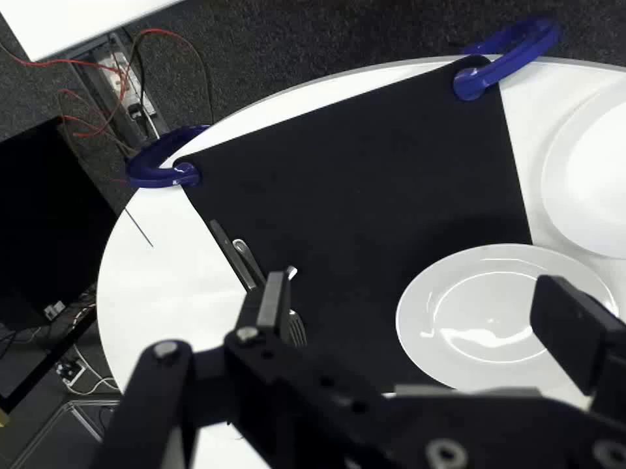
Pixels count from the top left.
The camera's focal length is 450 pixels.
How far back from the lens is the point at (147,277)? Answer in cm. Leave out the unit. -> 67.8
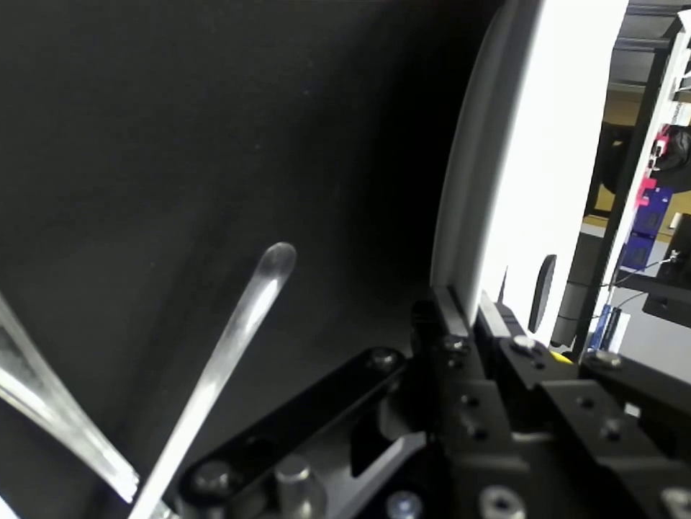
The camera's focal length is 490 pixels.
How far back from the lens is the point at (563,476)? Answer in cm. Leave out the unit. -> 8.4
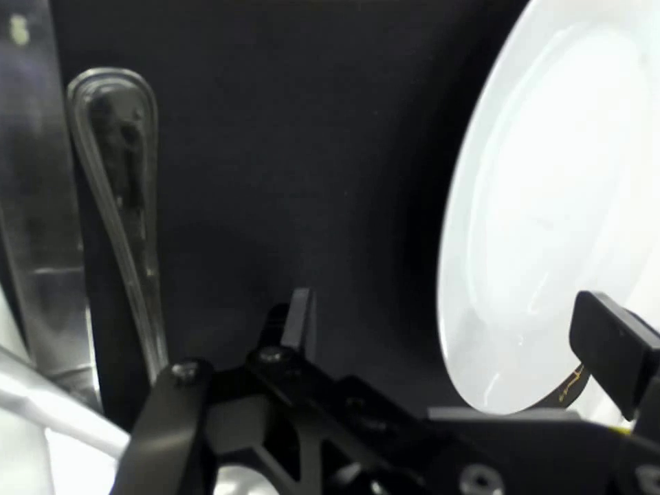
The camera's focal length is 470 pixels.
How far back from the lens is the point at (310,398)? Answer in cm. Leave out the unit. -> 9.5
